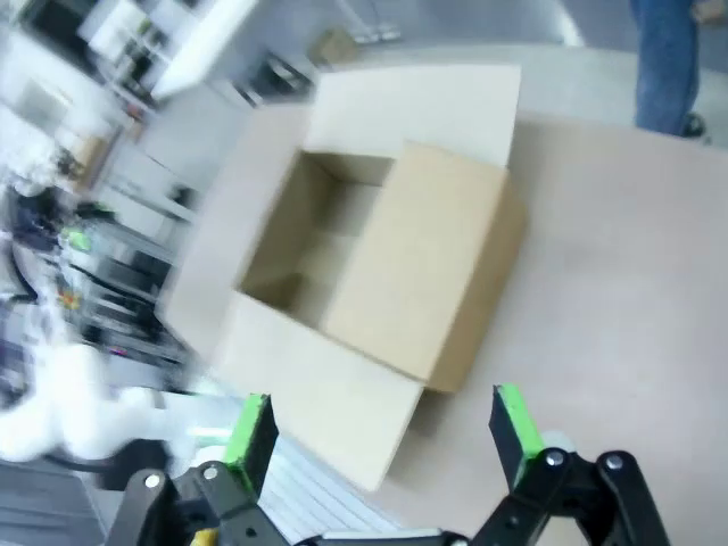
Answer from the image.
What depth does the camera see the spot at pixel (221, 314) at, in millimeters? No need to be exact. Just the number.
796
Which has the larger distance to the camera, the spot at pixel (622, 389) or the spot at pixel (222, 117)?
spot at pixel (222, 117)
Estimate the distance that separates the spot at pixel (141, 405) and the spot at pixel (207, 435). I need it in millimeters. No need to be exact. Just the number.
174
I'd like the distance from the camera to the spot at pixel (676, 521). I need it in millimeters. No need to be exact. Just the number.
282
Which object has the greater depth, the spot at pixel (666, 422) or the spot at pixel (207, 435)?
spot at pixel (207, 435)
